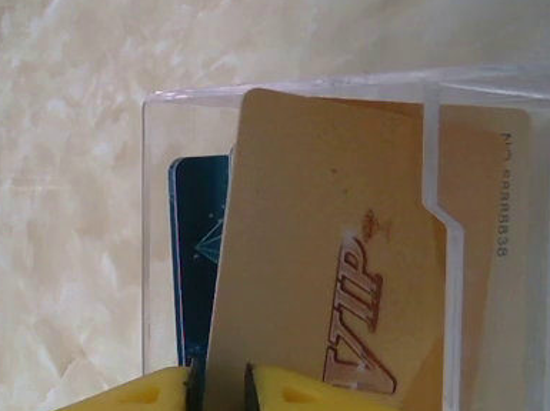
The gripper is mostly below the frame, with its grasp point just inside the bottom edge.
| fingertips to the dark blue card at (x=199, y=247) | 3 cm. |
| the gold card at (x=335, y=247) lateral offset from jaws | Right by 2 cm. |
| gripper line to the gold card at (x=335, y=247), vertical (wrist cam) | Up by 2 cm. |
